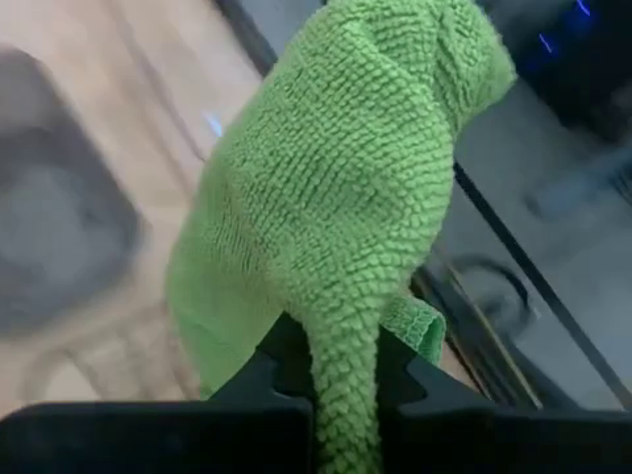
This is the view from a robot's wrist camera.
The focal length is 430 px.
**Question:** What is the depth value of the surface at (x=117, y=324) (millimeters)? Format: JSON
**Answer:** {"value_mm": 341}

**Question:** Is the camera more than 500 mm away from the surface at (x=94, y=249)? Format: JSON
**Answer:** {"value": false}

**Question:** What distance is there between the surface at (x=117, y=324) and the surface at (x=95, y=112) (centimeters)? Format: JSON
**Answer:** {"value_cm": 21.1}

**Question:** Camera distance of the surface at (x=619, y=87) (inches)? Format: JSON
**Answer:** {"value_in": 75.3}

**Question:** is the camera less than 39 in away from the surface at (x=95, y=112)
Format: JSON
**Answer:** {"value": true}

